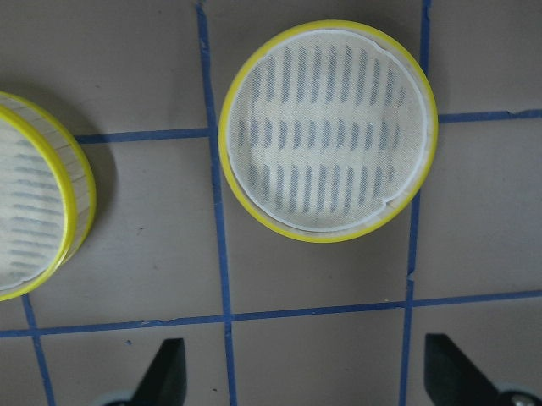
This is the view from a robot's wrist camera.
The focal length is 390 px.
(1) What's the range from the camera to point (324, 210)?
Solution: Somewhere near 17.7 in.
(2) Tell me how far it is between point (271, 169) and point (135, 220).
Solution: Approximately 6.8 in.
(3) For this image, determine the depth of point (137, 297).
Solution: Looks like 19.4 in.
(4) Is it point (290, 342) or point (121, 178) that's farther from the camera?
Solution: That would be point (290, 342).
